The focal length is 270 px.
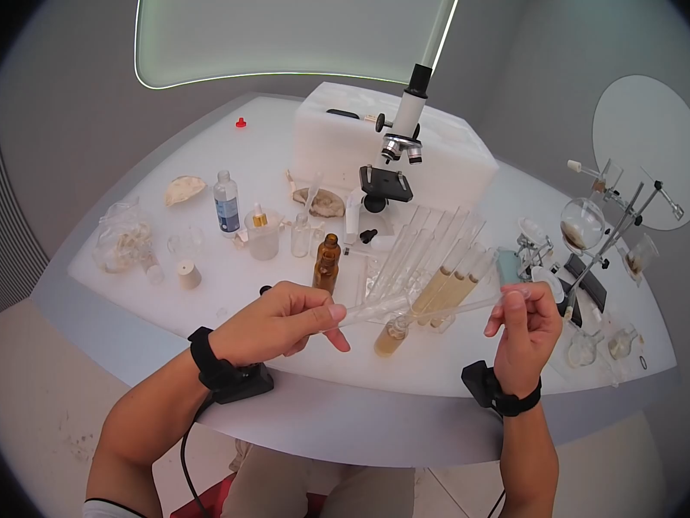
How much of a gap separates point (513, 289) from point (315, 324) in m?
0.18

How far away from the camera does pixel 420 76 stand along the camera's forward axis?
0.30 meters

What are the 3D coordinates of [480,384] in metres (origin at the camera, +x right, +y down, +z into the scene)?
(0.162, 0.153, 0.264)

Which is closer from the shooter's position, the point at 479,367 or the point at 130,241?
the point at 479,367

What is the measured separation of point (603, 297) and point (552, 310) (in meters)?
0.65

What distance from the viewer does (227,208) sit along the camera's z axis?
0.37 m

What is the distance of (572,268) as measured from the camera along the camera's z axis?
0.55 metres

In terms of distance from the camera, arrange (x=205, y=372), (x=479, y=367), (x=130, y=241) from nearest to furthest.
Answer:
1. (x=205, y=372)
2. (x=479, y=367)
3. (x=130, y=241)

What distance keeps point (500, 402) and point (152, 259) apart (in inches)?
19.79

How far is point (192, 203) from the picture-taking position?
430 millimetres

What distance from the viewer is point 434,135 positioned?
510 mm

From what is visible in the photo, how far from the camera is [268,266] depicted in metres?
0.39

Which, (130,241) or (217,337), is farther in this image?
(130,241)

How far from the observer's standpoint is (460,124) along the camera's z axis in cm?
59.6

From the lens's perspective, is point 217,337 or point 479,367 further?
point 479,367

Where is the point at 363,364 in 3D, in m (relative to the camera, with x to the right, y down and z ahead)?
(0.023, 0.136, 0.324)

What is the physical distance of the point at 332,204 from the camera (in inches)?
19.44

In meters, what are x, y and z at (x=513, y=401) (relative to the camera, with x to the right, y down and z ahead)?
(0.180, 0.156, 0.214)

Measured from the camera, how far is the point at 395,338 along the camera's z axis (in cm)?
29.9

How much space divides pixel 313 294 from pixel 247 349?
0.09m

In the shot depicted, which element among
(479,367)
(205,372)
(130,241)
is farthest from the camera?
(130,241)

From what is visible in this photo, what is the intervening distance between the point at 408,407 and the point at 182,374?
26.3 centimetres

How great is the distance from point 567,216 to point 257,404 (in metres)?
0.60
